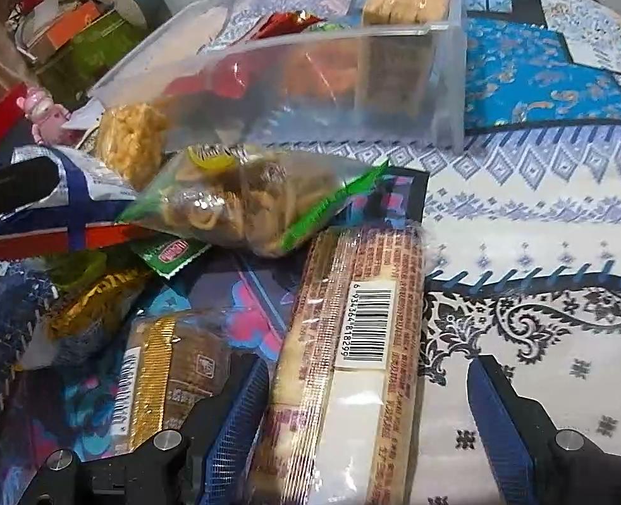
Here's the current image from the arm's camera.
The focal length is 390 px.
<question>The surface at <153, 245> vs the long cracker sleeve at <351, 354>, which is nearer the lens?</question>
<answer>The long cracker sleeve at <351, 354></answer>
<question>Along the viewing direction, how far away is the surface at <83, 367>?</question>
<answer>16.4 cm</answer>
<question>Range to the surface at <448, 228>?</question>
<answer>16.0 cm</answer>
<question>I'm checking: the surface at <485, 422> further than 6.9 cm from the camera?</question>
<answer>Yes</answer>
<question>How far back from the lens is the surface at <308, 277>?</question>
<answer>13.7 cm</answer>
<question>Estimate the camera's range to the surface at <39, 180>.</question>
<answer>13.7 cm</answer>
